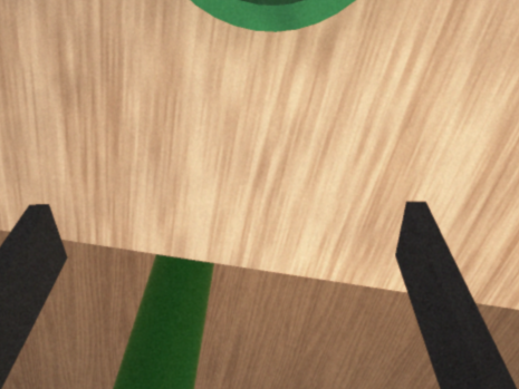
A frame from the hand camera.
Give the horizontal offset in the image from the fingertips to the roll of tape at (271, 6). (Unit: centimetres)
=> right by 1.2 centimetres
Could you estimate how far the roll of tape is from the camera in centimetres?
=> ~17.5 centimetres
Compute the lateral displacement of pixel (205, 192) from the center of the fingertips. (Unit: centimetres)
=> left by 2.3 centimetres
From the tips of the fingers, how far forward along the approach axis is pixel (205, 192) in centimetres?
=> ~11.1 centimetres
